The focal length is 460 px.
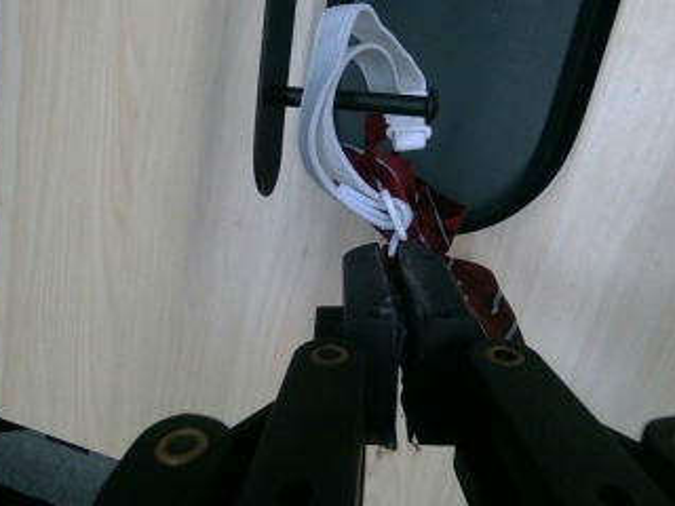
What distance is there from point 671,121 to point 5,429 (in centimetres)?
134.4

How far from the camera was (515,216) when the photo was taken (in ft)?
0.96

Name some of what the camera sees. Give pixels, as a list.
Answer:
- white elastic strap (351,117)
- bow tie (450,258)

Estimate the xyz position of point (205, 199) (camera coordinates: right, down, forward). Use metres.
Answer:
(-0.094, -0.039, 0.330)

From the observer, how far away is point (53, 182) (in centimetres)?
34.9

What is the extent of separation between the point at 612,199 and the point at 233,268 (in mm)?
259

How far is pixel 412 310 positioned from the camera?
0.09 metres

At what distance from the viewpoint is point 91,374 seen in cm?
38.2

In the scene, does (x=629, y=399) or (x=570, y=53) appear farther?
(x=629, y=399)

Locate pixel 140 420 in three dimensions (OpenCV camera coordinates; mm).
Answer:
(-165, 140, 384)

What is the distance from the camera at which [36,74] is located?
333 millimetres

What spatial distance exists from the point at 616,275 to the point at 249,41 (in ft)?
0.93

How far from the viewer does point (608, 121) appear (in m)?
0.27

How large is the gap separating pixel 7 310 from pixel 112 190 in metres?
0.15

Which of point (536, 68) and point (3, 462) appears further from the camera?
point (3, 462)

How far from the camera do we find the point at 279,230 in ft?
1.07

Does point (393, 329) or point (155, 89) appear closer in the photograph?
point (393, 329)

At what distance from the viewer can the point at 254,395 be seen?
0.36 meters
